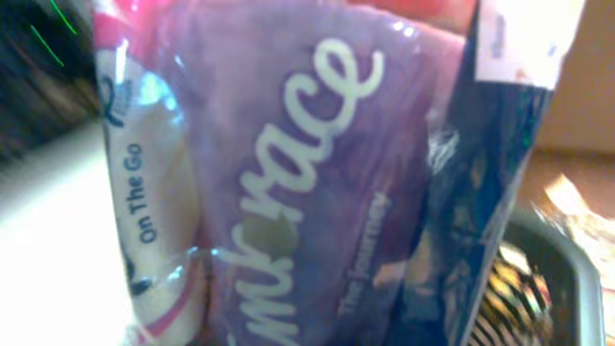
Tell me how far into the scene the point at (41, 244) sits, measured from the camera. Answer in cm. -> Close to 25.6 cm.
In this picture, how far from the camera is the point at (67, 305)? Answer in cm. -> Estimated at 27.7 cm.
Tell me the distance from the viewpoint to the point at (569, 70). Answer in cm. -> The camera is 69.9 cm from the point at (569, 70).
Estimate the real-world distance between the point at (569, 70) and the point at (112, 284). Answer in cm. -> roughly 94.3 cm
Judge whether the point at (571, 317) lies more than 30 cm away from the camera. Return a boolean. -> False
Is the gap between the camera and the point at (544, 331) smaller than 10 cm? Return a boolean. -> False
